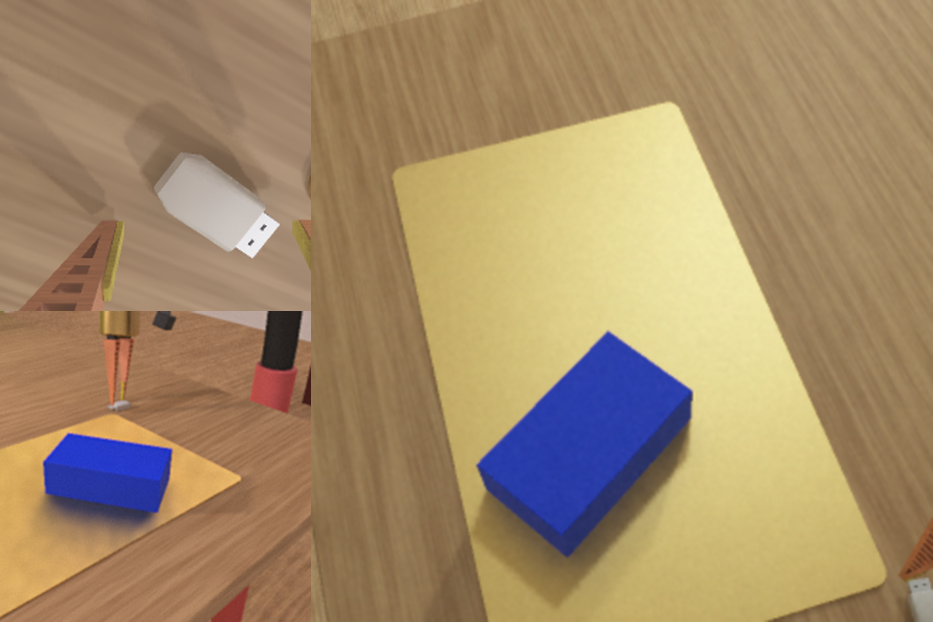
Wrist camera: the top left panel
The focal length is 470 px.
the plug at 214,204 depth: 0.140 meters
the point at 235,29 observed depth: 0.136 meters
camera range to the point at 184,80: 0.138 meters
